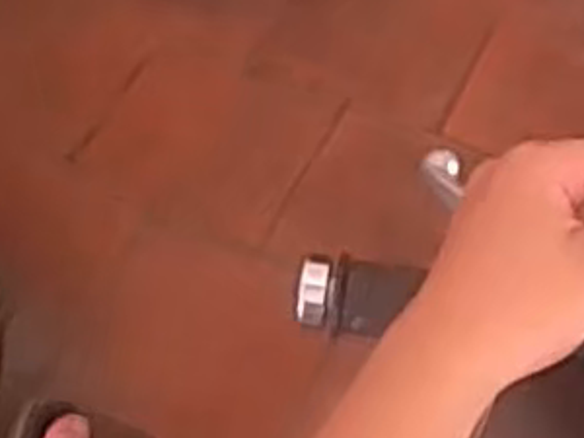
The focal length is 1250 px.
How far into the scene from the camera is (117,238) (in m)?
1.727

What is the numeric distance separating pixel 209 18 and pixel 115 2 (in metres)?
0.143

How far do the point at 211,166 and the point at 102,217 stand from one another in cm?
17.5

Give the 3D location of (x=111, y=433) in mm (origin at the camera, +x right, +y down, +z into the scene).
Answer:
(-209, 246, 1469)

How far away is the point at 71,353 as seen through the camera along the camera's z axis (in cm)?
164.1

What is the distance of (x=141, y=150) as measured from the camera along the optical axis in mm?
1772

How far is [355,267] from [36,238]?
48.15 inches

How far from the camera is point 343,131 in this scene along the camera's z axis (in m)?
1.829

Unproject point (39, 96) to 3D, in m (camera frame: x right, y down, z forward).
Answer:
(-0.356, -0.174, 1.754)

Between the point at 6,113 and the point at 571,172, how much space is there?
1357 mm

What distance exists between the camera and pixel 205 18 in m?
1.885

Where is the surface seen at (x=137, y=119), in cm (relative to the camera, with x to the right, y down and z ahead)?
(-22.2, -14.3, 178.4)

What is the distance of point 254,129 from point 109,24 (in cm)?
27.0

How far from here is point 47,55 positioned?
1.788 m

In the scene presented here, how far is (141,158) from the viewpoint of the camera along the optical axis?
5.808 ft

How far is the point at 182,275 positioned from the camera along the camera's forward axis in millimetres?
1719

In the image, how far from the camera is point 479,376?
17.42 inches
